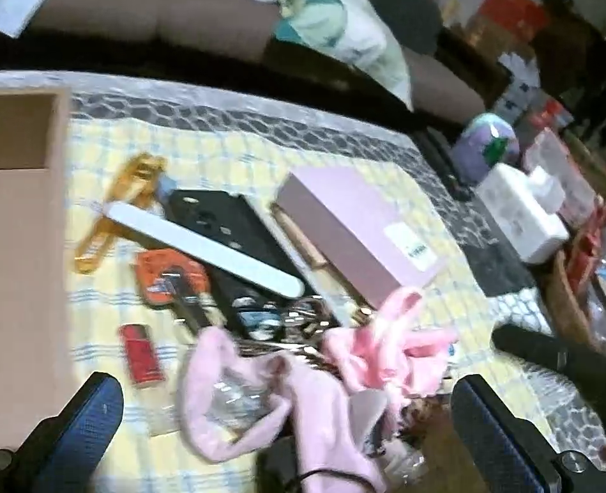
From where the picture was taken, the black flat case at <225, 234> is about 0.345 m away.
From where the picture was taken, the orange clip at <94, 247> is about 0.286 m away.
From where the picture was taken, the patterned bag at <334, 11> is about 0.912 m away.
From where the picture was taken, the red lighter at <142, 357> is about 0.247 m away.
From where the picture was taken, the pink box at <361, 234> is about 0.368 m away.
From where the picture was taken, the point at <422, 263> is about 0.394 m away.
